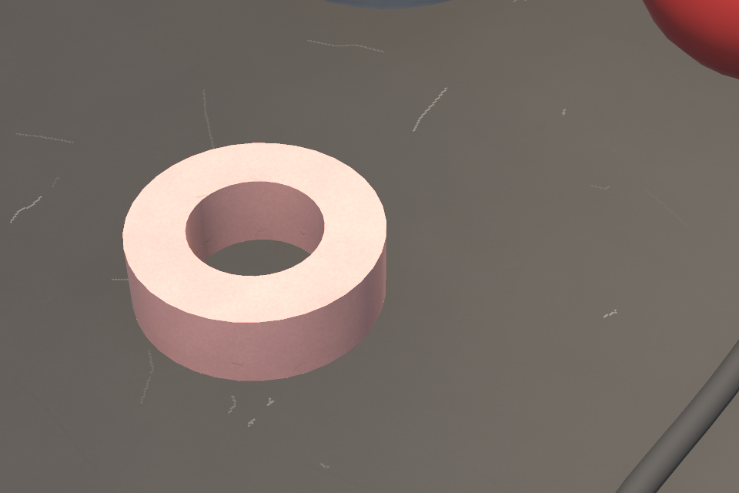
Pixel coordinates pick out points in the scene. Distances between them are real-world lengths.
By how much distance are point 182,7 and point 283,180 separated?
10.7 cm

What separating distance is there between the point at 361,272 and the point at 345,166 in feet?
0.119

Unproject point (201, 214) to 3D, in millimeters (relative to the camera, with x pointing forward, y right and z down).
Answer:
(355, -40, -8)

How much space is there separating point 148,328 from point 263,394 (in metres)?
0.031

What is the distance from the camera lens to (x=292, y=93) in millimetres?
413

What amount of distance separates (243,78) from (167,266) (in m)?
0.096

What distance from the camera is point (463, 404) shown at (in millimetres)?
333

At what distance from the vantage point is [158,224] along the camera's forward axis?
347 millimetres

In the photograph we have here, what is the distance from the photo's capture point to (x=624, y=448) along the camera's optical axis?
324 millimetres

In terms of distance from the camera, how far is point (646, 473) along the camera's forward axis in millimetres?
310

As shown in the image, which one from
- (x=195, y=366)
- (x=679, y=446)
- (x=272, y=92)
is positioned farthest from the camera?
(x=272, y=92)

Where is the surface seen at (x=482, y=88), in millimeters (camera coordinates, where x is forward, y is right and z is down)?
(415, 31, -43)

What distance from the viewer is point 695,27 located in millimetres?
389

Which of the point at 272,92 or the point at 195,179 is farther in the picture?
the point at 272,92

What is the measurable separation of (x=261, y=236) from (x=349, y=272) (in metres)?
0.042

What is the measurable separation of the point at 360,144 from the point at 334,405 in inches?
3.54

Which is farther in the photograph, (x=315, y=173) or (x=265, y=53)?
(x=265, y=53)

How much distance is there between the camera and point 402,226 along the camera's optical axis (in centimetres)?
37.4

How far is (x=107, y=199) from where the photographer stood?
38.2cm

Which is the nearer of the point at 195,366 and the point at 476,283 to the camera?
the point at 195,366

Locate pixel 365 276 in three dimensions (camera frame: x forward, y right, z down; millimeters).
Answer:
(335, -1, 7)

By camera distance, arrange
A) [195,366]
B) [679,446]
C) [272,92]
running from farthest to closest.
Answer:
[272,92] → [195,366] → [679,446]

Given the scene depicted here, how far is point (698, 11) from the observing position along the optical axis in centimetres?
38.4
